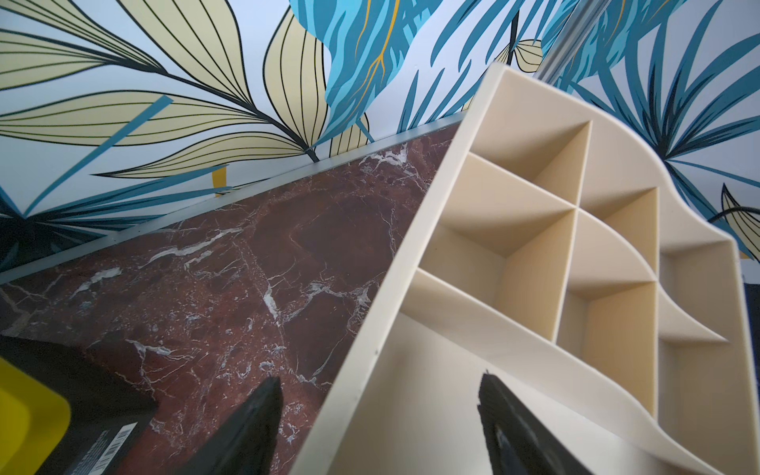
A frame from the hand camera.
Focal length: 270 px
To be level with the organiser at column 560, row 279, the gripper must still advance 3.2cm.
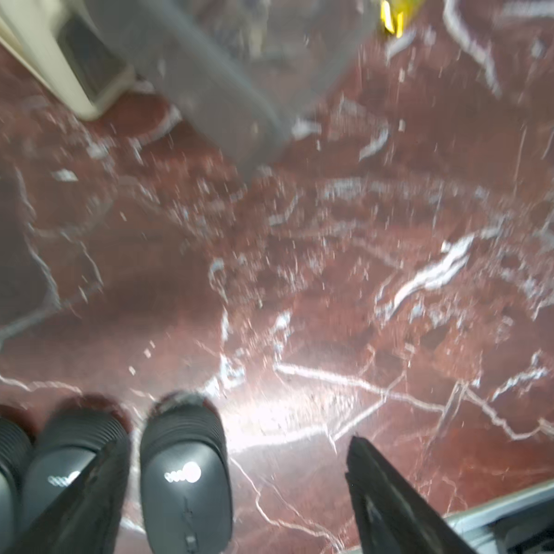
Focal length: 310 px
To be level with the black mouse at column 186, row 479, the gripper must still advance 5.6cm.
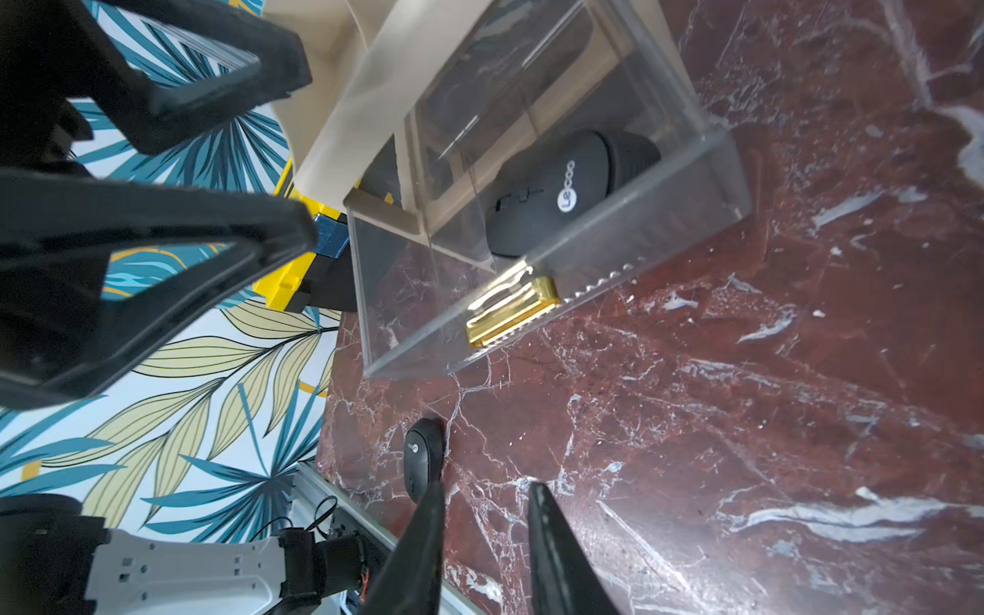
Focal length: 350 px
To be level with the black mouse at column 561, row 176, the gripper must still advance 10.1cm.
